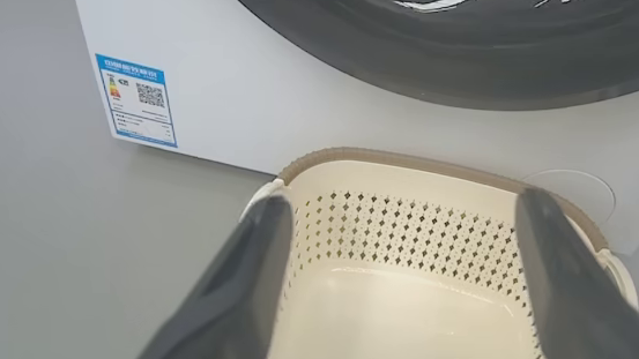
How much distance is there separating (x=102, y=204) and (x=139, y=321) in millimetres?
138

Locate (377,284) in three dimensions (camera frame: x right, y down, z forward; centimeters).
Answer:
(5.7, 10.2, 55.8)

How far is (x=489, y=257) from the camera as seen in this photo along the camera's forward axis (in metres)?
0.534

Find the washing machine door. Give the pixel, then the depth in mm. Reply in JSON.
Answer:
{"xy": [490, 17], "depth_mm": 363}

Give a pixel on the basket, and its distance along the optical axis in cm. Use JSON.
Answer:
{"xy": [421, 330], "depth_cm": 53.1}

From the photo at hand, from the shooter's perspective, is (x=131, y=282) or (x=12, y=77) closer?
(x=131, y=282)

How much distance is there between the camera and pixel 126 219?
1.963 feet

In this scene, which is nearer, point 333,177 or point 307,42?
point 307,42

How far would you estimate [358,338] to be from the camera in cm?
52.3

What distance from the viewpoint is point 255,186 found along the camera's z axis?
632 mm

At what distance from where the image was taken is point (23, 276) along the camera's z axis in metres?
0.554

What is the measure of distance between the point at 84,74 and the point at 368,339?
0.464 meters

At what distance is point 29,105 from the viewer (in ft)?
2.251

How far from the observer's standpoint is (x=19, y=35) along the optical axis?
0.764 m

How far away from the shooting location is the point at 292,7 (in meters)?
0.396

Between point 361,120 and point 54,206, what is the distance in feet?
1.032

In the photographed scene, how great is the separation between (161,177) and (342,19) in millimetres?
320

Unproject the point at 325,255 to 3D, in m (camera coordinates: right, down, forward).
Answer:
(0.007, 0.073, 0.556)

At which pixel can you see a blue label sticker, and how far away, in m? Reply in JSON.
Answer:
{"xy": [140, 99], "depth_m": 0.575}

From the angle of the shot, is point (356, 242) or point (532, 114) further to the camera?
point (356, 242)
